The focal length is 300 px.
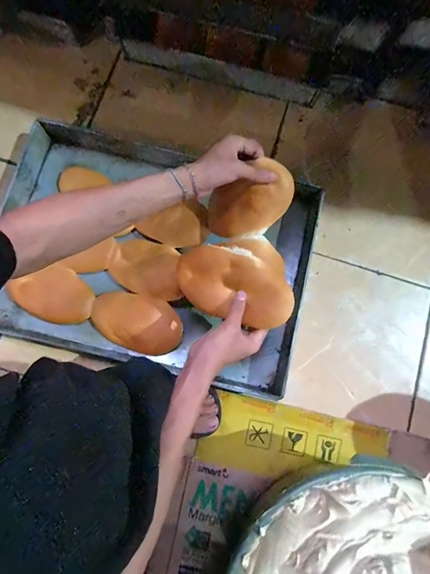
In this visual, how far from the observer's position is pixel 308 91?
0.656m

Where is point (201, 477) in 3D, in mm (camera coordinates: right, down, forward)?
(-25, 346, 550)

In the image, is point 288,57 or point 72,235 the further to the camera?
point 288,57

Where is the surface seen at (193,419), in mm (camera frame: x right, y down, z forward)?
(-29, 175, 398)

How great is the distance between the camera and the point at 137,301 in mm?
589

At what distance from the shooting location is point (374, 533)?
0.357 meters

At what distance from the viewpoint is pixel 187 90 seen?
0.660 m

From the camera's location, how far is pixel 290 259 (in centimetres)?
63.4

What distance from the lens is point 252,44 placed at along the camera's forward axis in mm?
592

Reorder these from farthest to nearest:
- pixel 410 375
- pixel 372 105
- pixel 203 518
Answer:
pixel 372 105
pixel 410 375
pixel 203 518

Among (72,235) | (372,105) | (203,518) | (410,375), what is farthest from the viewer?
(372,105)

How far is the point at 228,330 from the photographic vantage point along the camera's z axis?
442 millimetres

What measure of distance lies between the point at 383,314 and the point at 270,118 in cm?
49.2

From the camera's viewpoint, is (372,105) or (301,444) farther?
(372,105)

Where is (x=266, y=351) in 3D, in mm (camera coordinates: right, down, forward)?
(100, 127, 591)

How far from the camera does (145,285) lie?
0.590 meters

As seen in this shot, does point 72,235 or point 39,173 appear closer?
point 72,235

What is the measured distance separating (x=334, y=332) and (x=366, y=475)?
0.273 metres

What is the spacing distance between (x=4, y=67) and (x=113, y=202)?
2.252 feet

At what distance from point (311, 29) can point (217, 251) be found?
0.476 m

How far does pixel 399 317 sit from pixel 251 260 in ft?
1.264

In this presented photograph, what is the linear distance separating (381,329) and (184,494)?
50.0cm

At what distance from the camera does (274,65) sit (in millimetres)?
622
